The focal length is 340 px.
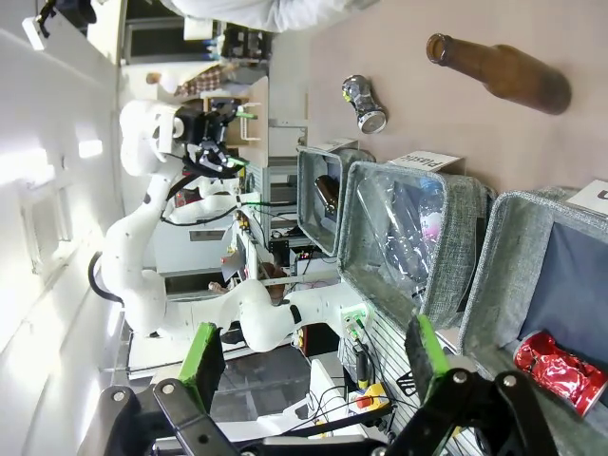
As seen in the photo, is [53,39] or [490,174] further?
[53,39]

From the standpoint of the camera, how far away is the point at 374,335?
101.8cm

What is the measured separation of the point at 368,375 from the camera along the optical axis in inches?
40.95

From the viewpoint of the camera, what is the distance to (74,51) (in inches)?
117.73

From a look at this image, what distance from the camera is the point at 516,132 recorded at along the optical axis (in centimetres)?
36.6

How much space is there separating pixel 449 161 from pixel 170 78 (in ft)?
18.23

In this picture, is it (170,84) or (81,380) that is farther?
(170,84)

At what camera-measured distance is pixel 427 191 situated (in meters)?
0.54

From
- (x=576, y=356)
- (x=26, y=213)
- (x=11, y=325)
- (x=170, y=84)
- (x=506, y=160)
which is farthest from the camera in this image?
(x=170, y=84)

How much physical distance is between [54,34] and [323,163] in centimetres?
345.1

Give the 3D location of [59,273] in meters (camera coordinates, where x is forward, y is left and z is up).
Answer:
(2.475, 2.145, -0.340)

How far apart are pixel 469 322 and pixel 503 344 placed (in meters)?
0.07

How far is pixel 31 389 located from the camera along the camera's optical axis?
1.62 meters

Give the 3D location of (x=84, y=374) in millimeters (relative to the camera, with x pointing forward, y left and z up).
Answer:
(2618, 2095, -1335)

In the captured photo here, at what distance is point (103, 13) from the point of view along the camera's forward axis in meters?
4.11

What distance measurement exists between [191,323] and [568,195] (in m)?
0.86

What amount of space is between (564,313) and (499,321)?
0.10 meters

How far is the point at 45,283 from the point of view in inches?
86.70

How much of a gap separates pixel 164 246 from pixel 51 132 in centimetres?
342.7

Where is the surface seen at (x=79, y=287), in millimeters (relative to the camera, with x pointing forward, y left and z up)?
(2943, 2274, -536)

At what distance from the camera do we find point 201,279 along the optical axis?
6.06 m

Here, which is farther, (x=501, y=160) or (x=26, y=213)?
(x=26, y=213)

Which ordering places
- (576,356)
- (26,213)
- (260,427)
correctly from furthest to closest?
1. (26,213)
2. (260,427)
3. (576,356)
